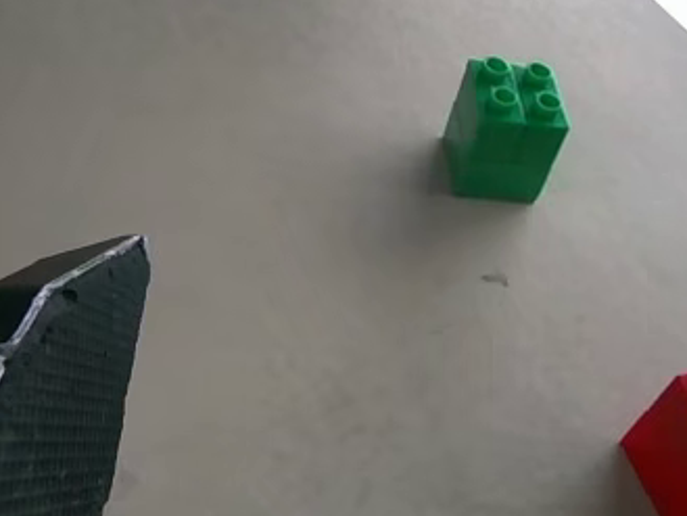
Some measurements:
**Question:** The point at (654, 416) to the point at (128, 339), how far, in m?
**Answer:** Around 0.167 m, point to point.

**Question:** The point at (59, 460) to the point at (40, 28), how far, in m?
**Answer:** Around 0.260 m, point to point.

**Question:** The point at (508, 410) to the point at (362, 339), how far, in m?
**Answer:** Around 0.046 m, point to point.

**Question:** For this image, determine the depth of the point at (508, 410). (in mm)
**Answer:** The point at (508, 410) sits about 236 mm away.

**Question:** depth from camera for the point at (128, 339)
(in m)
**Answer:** Around 0.097 m.

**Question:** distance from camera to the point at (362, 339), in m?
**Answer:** Estimated at 0.243 m.

